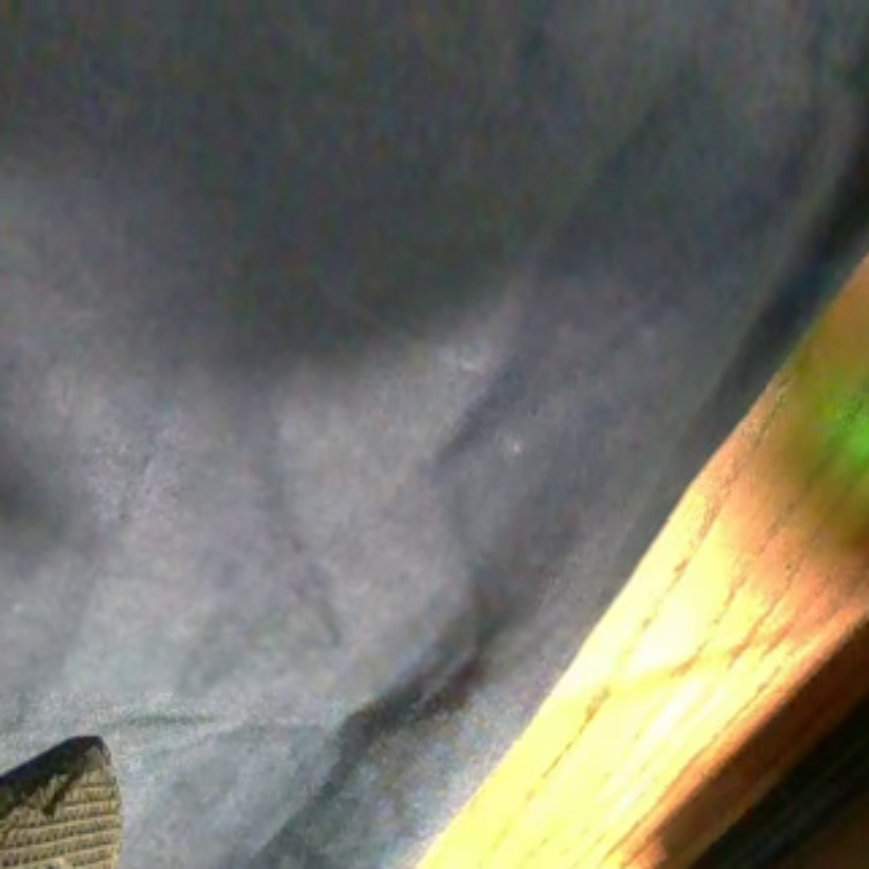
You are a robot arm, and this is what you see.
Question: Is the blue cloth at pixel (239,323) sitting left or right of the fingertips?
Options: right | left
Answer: left

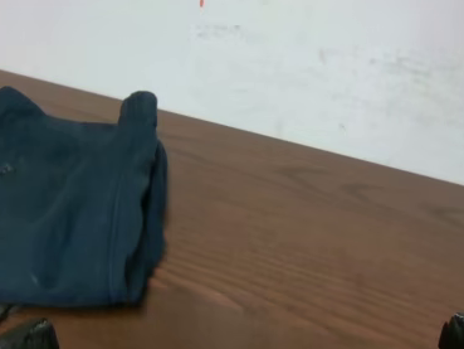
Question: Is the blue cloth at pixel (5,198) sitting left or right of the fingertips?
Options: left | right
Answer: left

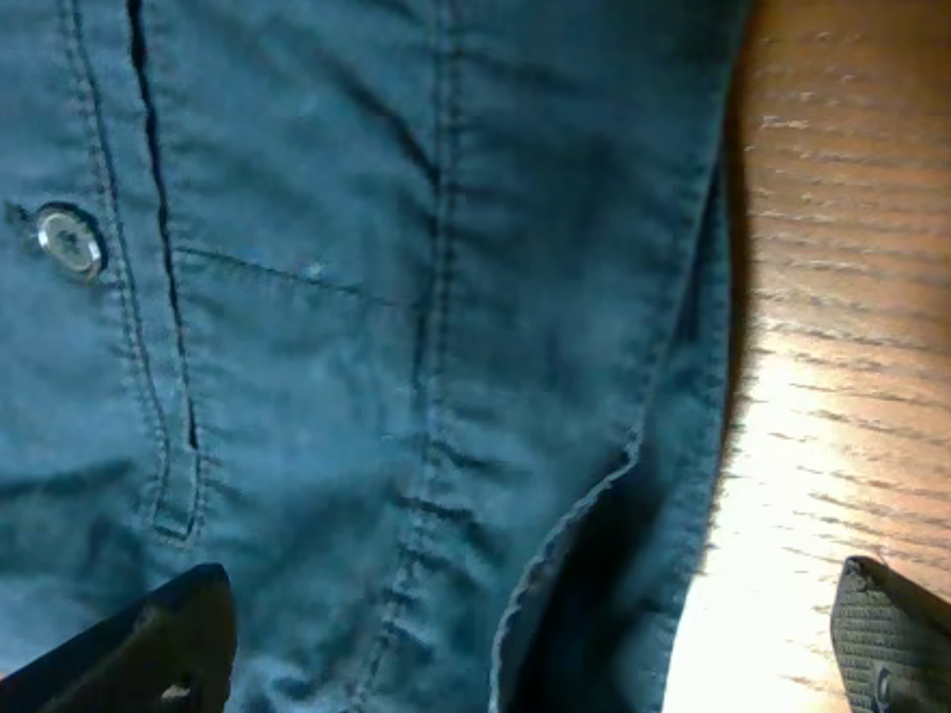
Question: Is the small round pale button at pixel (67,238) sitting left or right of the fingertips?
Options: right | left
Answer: left

